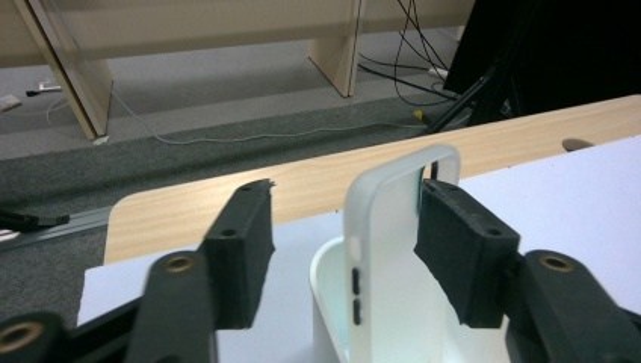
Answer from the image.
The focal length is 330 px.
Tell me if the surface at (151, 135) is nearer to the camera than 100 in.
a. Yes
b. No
a.
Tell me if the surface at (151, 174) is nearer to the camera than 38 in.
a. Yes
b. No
b.
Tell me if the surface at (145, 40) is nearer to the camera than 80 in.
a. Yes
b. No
a.
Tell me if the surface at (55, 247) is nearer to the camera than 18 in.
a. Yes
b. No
b.
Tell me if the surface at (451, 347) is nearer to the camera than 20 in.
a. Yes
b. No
a.
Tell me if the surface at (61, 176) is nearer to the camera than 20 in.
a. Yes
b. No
b.
